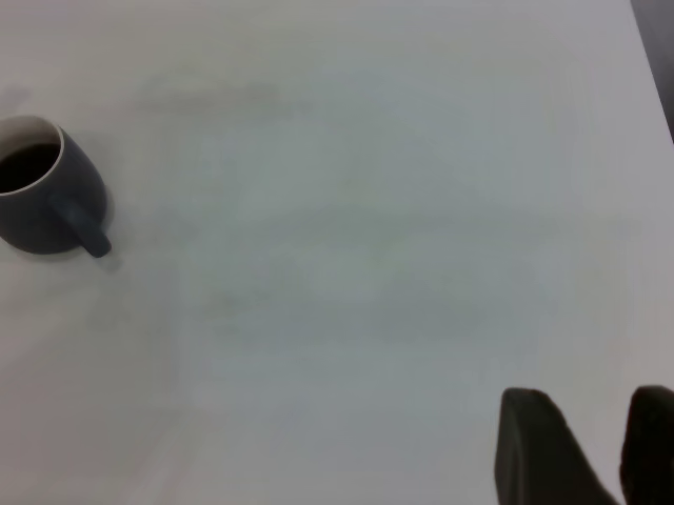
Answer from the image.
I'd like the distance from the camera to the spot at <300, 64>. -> 64.2 centimeters
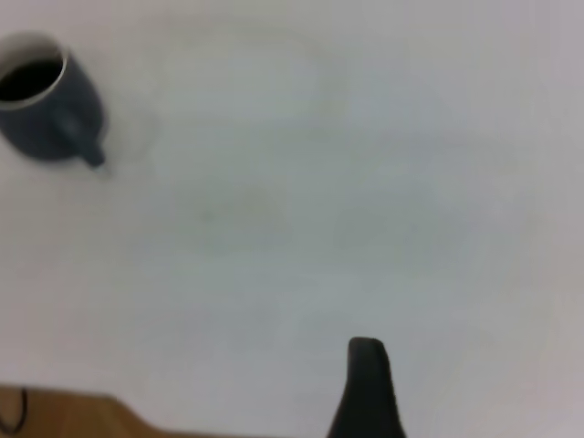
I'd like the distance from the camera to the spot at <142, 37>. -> 58.9 centimeters
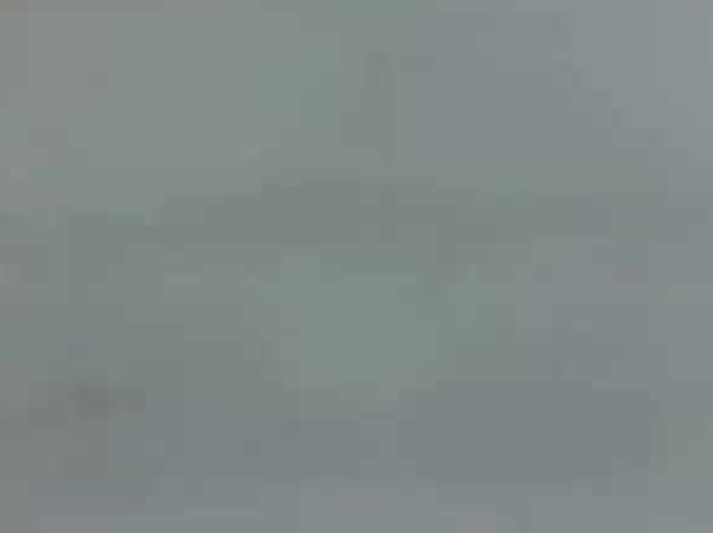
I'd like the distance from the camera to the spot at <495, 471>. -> 50.2 centimeters
